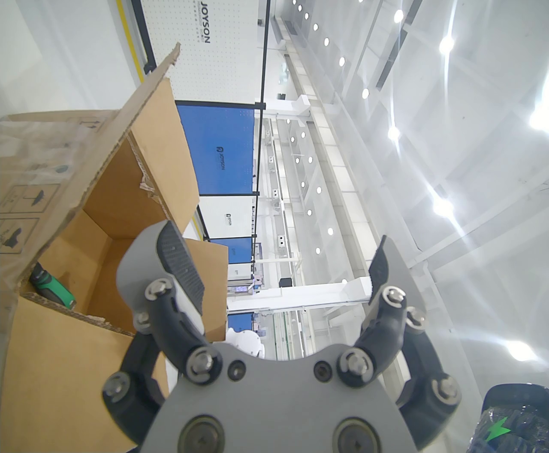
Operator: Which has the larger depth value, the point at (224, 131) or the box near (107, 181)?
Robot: point at (224, 131)
